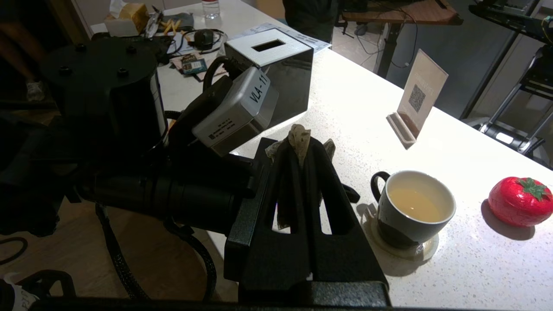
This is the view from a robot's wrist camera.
I need to know which is nearer the camera, the spot at (507, 67) or the tea bag at (298, 140).
The tea bag at (298, 140)
Which sits closer to the camera, the spot at (497, 52) or the spot at (176, 66), in this frame?
The spot at (176, 66)
Say the depth of the spot at (468, 70). Use centimeters. Round it.
148 centimeters
Tell me how far into the scene the spot at (450, 172) sits, measured from the camera. Use centimeters. Round it.
53 centimeters
The spot at (395, 237) or the spot at (382, 51), which one's closer?
The spot at (395, 237)
how far is the tea bag at (298, 140) from the spot at (497, 52) in real life
Use centimeters. Round it.
169 centimeters
How far is it from the spot at (176, 66) over to the spot at (450, 172) in centimeters? Round it.
75 centimeters
How far does the spot at (382, 51) sit from the spot at (395, 237) in centimeters? Round it.
134 centimeters
